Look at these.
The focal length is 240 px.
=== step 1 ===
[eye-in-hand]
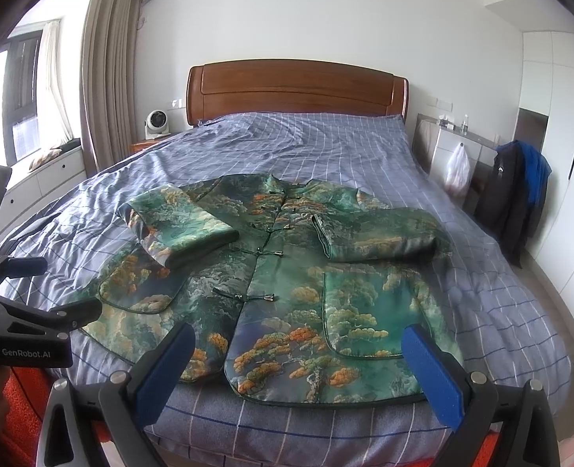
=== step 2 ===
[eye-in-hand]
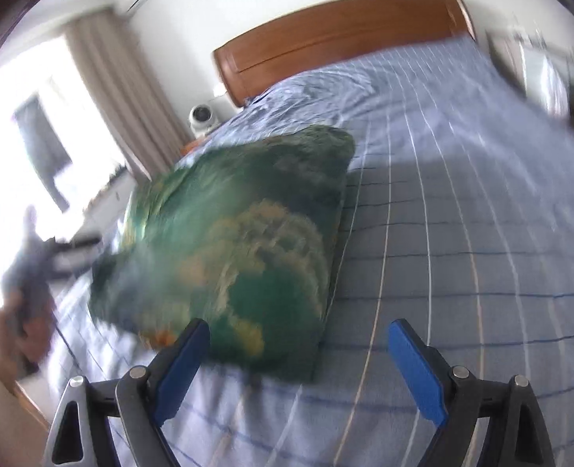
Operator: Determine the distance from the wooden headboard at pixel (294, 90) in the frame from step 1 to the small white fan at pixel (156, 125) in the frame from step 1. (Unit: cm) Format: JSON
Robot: {"result_cm": 128.3}
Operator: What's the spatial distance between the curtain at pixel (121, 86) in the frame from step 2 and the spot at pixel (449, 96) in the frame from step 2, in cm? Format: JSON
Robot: {"result_cm": 230.5}
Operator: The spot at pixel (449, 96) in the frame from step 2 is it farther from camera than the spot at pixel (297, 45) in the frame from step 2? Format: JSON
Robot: {"result": false}
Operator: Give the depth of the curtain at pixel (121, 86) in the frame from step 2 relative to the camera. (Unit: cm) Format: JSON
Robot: {"result_cm": 144.7}
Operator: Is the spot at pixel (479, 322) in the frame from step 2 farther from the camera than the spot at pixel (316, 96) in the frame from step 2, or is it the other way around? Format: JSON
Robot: {"result": "spot at pixel (316, 96) in the frame from step 2"}
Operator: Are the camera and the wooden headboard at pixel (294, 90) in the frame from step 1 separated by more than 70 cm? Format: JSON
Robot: {"result": true}
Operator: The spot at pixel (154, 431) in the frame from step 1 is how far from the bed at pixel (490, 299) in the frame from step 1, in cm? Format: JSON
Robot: {"result_cm": 57.2}
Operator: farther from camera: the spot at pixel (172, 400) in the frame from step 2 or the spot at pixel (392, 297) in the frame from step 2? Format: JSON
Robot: {"result": "spot at pixel (392, 297) in the frame from step 2"}
